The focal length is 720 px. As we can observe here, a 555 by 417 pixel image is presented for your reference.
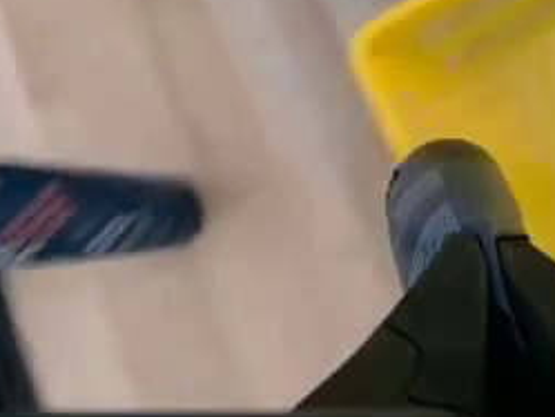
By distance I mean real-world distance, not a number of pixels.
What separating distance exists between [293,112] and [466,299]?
0.675 ft

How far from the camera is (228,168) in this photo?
29.2 centimetres

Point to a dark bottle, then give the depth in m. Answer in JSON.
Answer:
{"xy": [449, 208], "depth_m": 0.116}

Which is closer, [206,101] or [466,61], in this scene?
[466,61]

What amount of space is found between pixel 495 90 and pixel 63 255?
0.154 meters

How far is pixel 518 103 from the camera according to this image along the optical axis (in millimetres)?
238

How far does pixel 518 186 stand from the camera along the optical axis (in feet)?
0.785

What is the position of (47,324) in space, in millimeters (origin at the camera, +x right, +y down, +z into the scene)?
(-94, 48, 333)

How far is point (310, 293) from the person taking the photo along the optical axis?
0.278 meters

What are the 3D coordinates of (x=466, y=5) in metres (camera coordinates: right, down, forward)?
(0.055, -0.059, 0.202)

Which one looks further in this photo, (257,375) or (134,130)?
(134,130)

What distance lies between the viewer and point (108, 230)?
0.257 metres

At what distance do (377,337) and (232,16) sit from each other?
23.6cm

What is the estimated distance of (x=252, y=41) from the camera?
28.6 cm

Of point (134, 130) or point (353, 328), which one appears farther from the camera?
point (134, 130)

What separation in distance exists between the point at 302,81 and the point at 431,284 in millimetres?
201

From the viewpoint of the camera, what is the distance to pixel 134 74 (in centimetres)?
31.1

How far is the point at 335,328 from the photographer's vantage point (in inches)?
10.78
